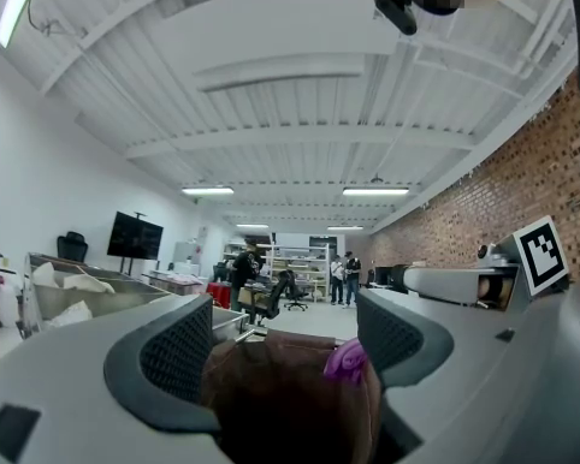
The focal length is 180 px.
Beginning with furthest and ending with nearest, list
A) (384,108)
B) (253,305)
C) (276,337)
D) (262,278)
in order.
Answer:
1. (262,278)
2. (253,305)
3. (384,108)
4. (276,337)

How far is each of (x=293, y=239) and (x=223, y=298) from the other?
2684 mm

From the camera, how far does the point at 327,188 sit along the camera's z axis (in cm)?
388.2

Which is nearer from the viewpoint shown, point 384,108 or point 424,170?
point 384,108

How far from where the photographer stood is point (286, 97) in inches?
63.78

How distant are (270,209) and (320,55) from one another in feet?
14.574

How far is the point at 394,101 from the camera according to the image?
1524 millimetres

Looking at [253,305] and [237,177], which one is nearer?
[253,305]

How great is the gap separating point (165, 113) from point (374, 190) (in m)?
3.438

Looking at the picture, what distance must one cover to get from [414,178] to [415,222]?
1033 millimetres

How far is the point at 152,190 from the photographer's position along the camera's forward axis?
3.386 m

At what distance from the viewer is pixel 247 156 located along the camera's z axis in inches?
111.67

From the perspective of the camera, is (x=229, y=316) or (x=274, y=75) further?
(x=274, y=75)

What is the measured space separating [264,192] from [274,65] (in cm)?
344.0

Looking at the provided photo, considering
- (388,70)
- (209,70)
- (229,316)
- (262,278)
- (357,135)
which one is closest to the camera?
(229,316)

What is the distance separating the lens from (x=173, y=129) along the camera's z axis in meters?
2.094

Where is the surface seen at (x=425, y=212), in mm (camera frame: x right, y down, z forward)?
(2820, -327, 3276)

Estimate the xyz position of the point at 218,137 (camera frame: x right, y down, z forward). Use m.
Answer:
(-1.001, -1.287, 2.182)

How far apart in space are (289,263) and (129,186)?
4.462 m

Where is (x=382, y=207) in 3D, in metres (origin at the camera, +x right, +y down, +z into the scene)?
(2.662, -0.655, 4.888)

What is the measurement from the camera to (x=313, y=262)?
5421 millimetres

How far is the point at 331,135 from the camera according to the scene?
1981mm

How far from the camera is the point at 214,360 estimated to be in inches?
12.15
